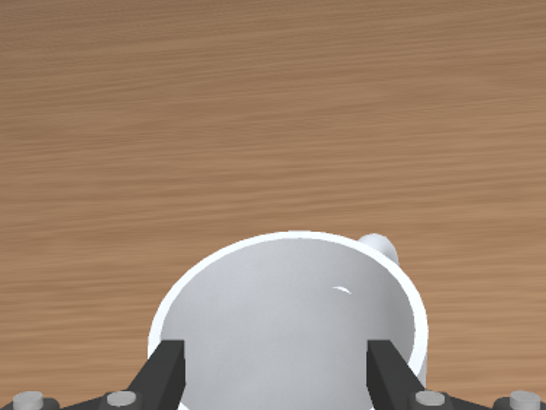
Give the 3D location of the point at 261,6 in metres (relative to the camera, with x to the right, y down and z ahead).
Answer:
(-0.011, -0.182, 0.605)

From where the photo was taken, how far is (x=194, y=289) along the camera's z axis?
0.593 feet

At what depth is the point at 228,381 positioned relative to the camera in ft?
0.694

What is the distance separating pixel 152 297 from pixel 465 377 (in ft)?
0.519

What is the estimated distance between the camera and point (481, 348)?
285 millimetres

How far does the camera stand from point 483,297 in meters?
0.307

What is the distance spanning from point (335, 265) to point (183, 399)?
0.057m

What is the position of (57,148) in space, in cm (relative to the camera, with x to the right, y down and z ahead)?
(-15.2, -4.0, 45.9)

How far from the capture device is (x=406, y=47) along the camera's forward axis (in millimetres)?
509

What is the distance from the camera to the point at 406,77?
47.3cm

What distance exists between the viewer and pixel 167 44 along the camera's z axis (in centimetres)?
56.8

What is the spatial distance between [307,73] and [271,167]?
0.119 m

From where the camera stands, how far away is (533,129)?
1.328 feet

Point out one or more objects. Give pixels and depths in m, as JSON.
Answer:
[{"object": "mug", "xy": [294, 380], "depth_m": 0.229}]
